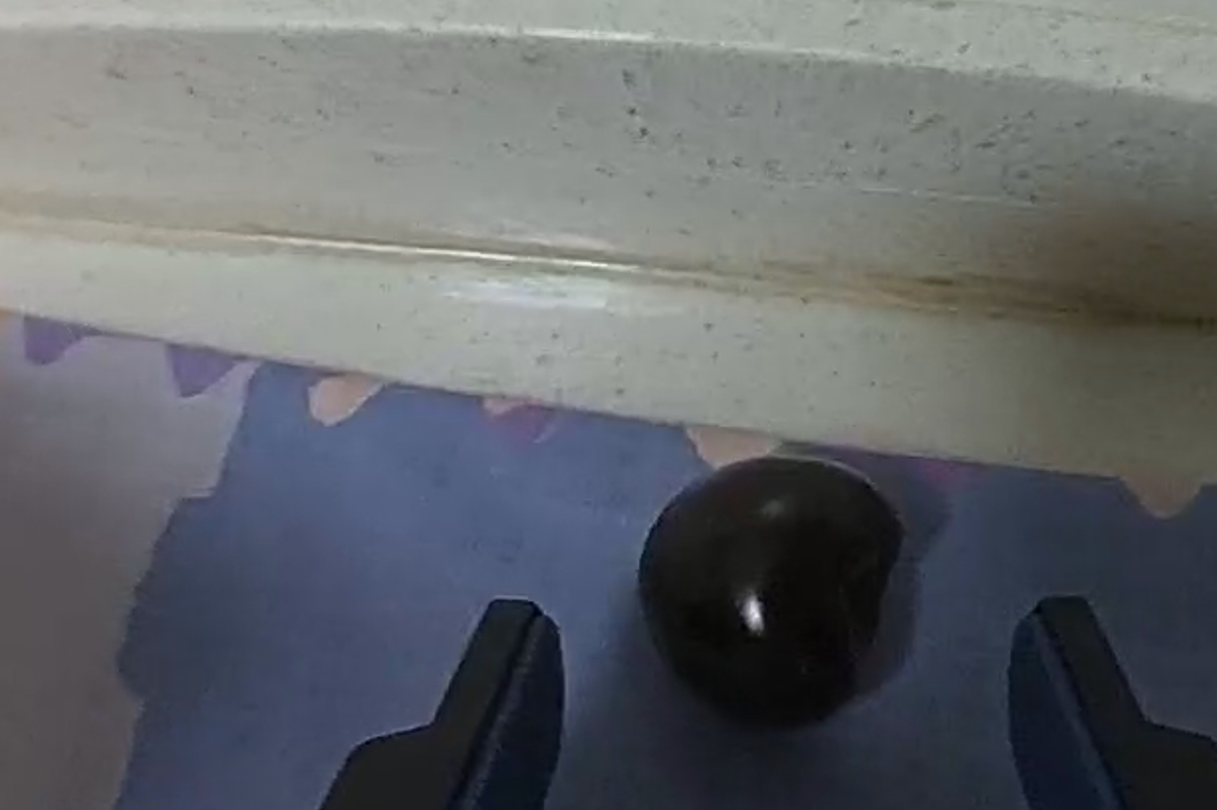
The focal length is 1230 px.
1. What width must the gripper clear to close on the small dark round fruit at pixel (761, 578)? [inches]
approximately 1.0 inches
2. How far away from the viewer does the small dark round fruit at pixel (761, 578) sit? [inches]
approximately 4.9 inches
